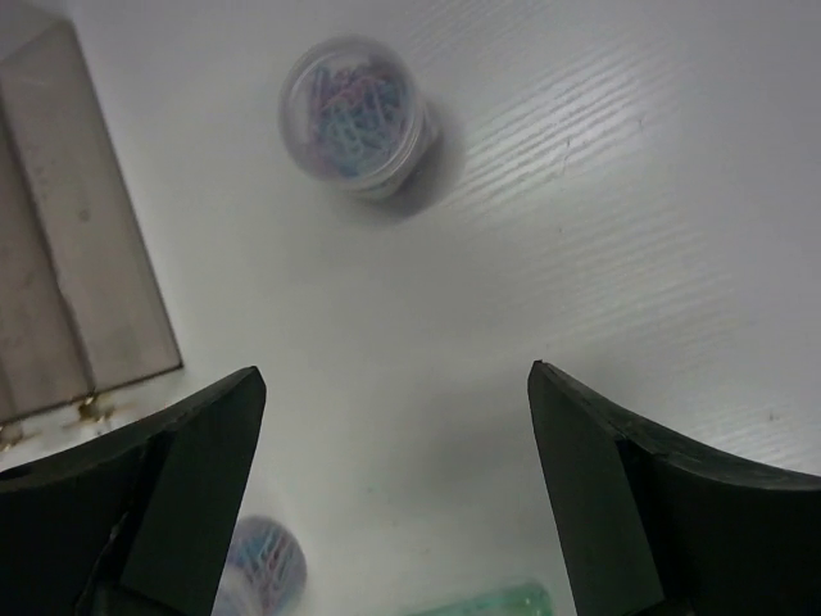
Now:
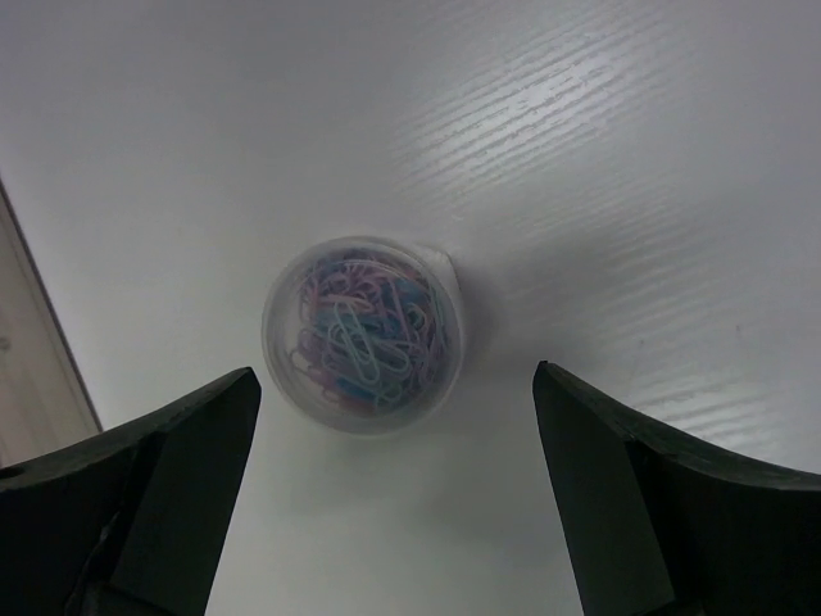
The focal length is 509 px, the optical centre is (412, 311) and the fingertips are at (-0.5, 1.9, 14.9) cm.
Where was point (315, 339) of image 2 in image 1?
[318, 135]
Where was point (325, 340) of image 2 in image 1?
[325, 136]
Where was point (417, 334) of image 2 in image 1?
[390, 124]
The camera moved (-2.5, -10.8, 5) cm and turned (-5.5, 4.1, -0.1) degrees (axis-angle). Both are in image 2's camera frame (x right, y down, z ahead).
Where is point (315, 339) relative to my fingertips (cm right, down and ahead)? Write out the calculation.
Match in image 1: (318, 135)
Lens distortion: small
Without the rotation = (318, 135) rotated by (5.5, -4.1, 0.1) degrees = (276, 75)
Parallax in y = 75 - 339 = -264 px
Pixels from centre = 75 - 311 = -236 px
Depth = (focal length * move down - pixels from centre * move ahead) / parallax = (509 * (-10.8) - (-236) * 5) / (-264) = (-5497.2 - (-1180)) / (-264) = -4317.2 / (-264) = 16.4 cm
Right of the camera = (x - centre x) * depth / focal length = (315 - 412) * 16.4 / 509 = -3.1 cm
Down from the camera = (y - centre y) * depth / focal length = (339 - 311) * 16.4 / 509 = 0.9 cm
Offset = (right, down, depth) - fingertips = (-3.1, 0.9, 16.4) - (-0.5, 1.9, 14.9) = (-2.6, -1.0, 1.5) cm
If I closed now, would that point be between the fingertips? no
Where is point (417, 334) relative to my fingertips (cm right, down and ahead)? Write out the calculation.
Match in image 1: (390, 124)
Lens distortion: small
Without the rotation = (390, 124) rotated by (5.5, -4.1, 0.1) degrees = (352, 65)
Parallax in y = 65 - 334 = -269 px
Pixels from centre = 65 - 311 = -246 px
Depth = (focal length * move down - pixels from centre * move ahead) / parallax = (509 * (-10.8) - (-246) * 5) / (-269) = (-5497.2 - (-1230)) / (-269) = -4267.2 / (-269) = 15.9 cm
Right of the camera = (x - centre x) * depth / focal length = (417 - 412) * 15.9 / 509 = 0.2 cm
Down from the camera = (y - centre y) * depth / focal length = (334 - 311) * 15.9 / 509 = 0.7 cm
Offset = (right, down, depth) - fingertips = (0.2, 0.7, 15.9) - (-0.5, 1.9, 14.9) = (0.7, -1.2, 1.0) cm
If I closed now, would that point be between the fingertips? no
